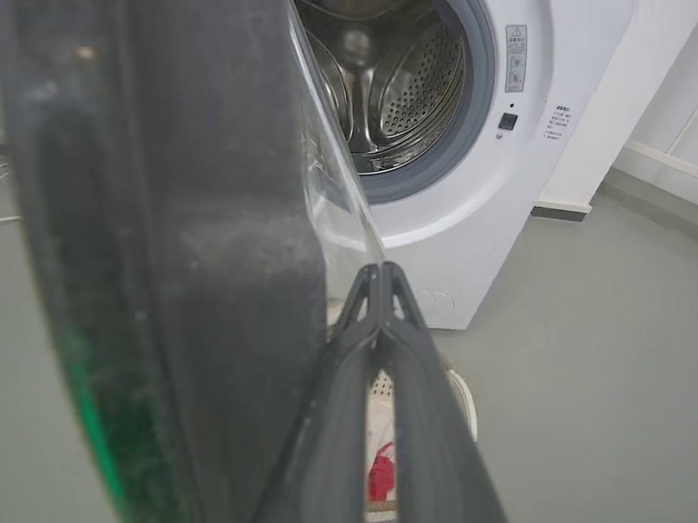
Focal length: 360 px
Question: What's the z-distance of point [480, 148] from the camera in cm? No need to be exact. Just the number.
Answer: 52

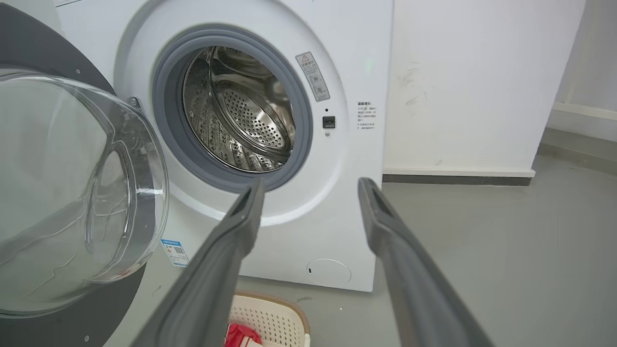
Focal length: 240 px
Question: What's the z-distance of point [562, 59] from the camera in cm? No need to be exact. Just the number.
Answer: 74

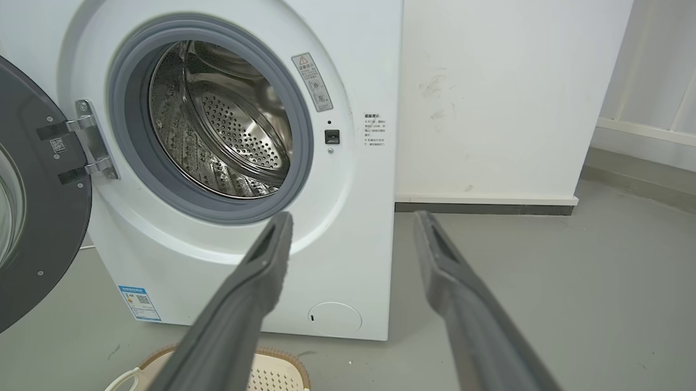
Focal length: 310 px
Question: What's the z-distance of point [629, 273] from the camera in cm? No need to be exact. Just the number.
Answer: 85

